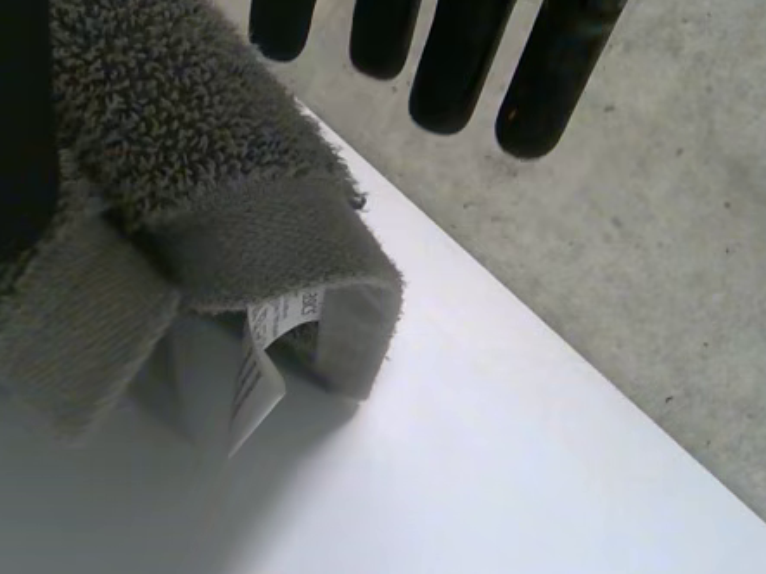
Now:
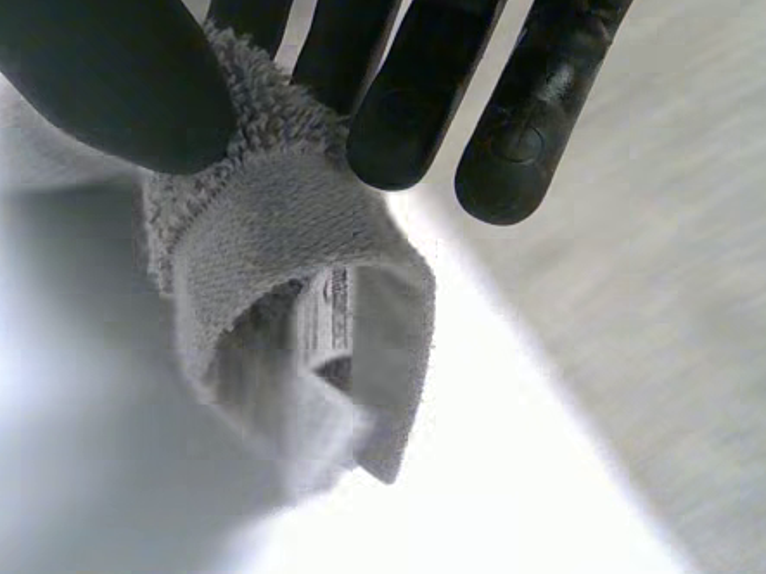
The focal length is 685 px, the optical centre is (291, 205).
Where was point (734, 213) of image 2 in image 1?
[711, 68]
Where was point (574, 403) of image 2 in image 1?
[569, 352]
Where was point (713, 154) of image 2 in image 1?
[670, 2]
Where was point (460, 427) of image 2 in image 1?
[474, 420]
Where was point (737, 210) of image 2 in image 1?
[714, 62]
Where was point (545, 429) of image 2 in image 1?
[559, 393]
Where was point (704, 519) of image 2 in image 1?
[754, 455]
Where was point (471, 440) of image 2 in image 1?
[493, 434]
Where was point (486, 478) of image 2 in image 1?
[532, 485]
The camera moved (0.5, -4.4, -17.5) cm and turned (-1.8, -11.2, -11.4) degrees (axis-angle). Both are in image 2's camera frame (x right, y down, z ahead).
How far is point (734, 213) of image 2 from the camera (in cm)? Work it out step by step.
In image 1: (711, 68)
Lens distortion: small
Corrected for the turn = (711, 68) rotated by (1.8, 11.2, 11.4) degrees = (952, 137)
Parallax in x = 952 - 734 = 218 px
Pixels from centre = 952 - 291 = 661 px
Depth = (focal length * move right - pixels from centre * move ahead) / parallax = (685 * 0.5 - 661 * (-17.5)) / 218 = (342.5 - (-11567.5)) / 218 = 11910 / 218 = 54.6 cm
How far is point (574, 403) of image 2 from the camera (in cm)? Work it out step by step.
In image 1: (569, 352)
Lens distortion: small
Corrected for the turn = (569, 352) rotated by (1.8, 11.2, 11.4) degrees = (699, 414)
Parallax in x = 699 - 574 = 125 px
Pixels from centre = 699 - 291 = 408 px
Depth = (focal length * move right - pixels from centre * move ahead) / parallax = (685 * 0.5 - 408 * (-17.5)) / 125 = (342.5 - (-7140)) / 125 = 7482.5 / 125 = 59.9 cm
